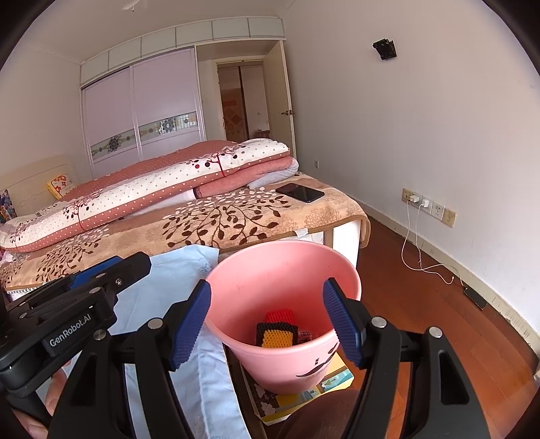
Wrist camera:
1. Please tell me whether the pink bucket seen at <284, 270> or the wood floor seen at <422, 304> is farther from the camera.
the wood floor
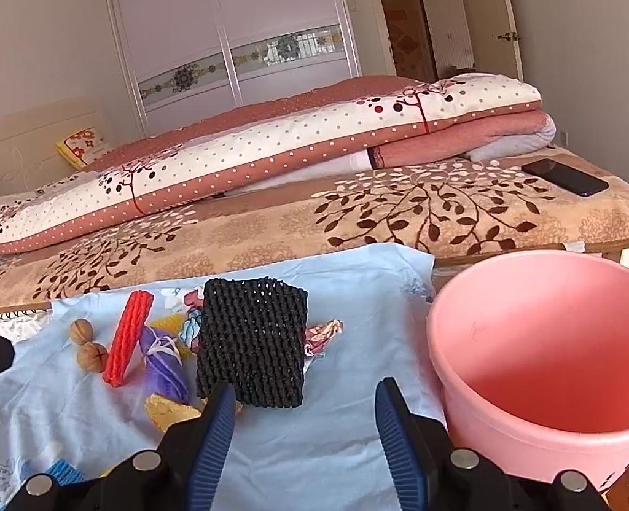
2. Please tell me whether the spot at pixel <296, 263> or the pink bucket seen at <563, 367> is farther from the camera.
the spot at pixel <296, 263>
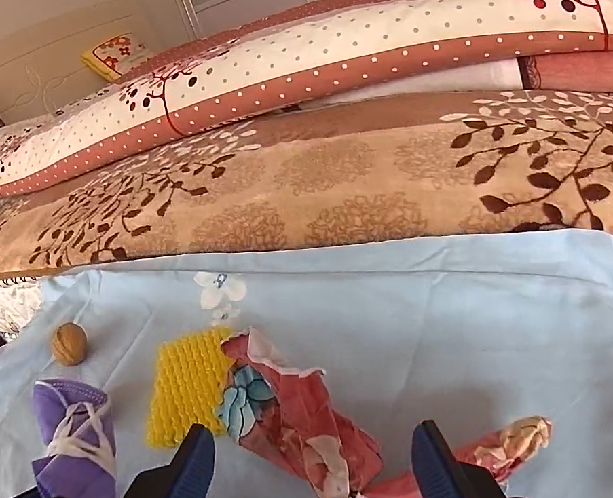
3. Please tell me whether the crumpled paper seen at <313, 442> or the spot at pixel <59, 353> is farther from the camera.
the spot at pixel <59, 353>
